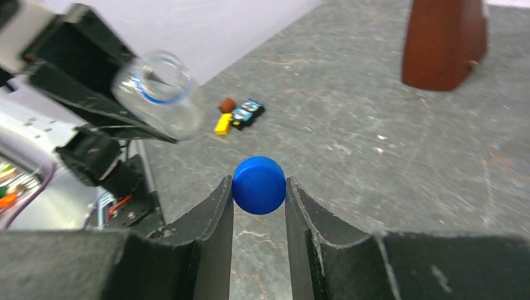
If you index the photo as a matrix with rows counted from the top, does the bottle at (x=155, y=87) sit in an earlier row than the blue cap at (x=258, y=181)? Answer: yes
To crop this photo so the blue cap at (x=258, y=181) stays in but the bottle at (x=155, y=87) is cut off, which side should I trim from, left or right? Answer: left
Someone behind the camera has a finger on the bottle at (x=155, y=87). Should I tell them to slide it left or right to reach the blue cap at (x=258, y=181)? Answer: right
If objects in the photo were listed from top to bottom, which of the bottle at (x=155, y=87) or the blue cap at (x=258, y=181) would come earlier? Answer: the bottle
